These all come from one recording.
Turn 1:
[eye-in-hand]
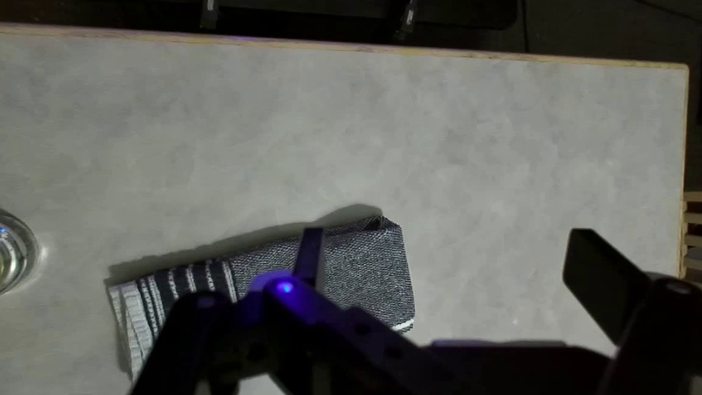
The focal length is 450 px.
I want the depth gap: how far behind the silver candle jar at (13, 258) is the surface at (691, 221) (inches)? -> 21 in
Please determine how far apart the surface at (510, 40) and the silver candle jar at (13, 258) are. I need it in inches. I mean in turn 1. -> 61 in
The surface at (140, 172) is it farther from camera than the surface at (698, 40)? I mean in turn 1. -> no
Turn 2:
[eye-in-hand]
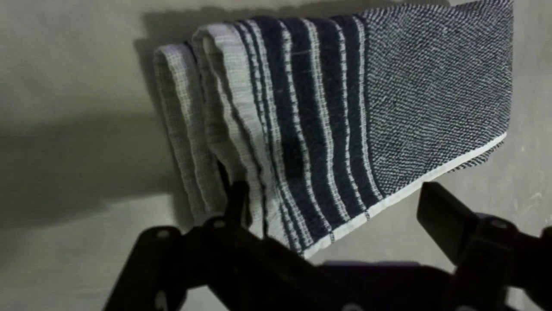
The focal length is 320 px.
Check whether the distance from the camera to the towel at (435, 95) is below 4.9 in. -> no
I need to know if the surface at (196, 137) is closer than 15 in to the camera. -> yes
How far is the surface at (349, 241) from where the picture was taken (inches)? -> 11 in
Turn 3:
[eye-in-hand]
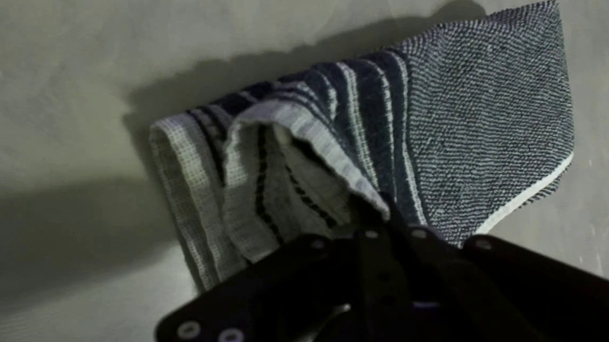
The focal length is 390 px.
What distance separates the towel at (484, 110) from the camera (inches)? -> 10 in
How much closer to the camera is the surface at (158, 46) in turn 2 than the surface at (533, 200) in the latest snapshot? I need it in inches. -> 5 in
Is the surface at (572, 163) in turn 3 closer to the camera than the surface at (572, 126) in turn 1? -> yes
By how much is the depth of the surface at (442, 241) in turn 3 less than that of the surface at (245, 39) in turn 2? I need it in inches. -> 1 in
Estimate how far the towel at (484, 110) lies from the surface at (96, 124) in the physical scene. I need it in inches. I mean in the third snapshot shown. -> 9 in
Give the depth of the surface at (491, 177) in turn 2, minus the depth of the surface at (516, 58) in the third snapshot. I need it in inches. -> 6 in
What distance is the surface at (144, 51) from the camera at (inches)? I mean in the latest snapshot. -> 7 in
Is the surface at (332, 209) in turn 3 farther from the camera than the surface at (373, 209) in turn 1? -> no
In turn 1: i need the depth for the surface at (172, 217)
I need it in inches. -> 20 in
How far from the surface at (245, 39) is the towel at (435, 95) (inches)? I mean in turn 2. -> 7 in
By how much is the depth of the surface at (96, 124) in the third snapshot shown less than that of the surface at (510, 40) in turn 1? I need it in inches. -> 55 in
